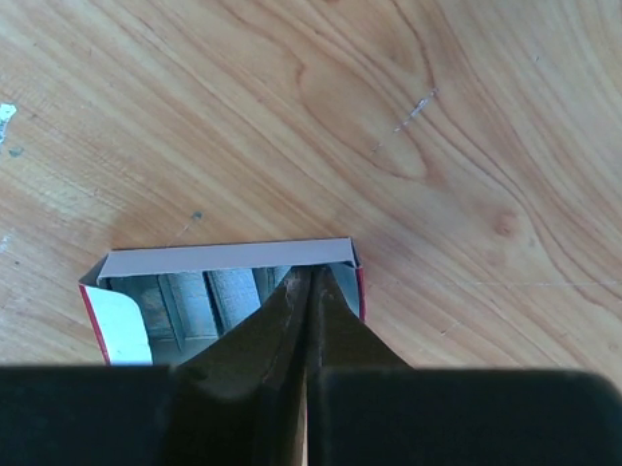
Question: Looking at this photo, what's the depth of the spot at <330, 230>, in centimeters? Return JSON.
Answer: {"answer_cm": 14.8}

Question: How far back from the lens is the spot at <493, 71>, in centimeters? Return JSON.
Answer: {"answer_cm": 12.2}

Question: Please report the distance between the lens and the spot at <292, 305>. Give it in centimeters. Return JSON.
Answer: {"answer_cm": 11.1}

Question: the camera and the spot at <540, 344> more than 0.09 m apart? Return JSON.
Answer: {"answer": true}

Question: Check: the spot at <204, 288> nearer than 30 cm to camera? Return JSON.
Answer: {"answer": true}

